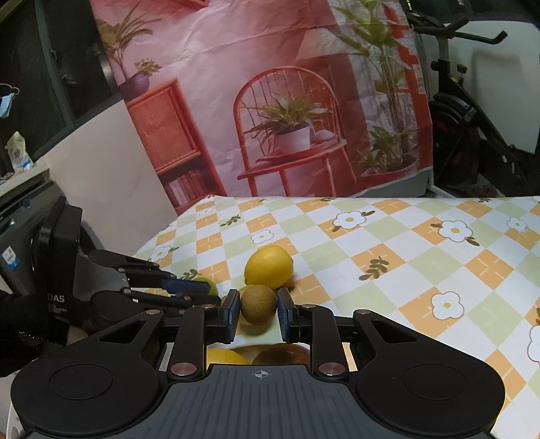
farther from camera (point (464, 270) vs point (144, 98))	Point (144, 98)
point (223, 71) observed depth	72.9 centimetres
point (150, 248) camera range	57.0 centimetres
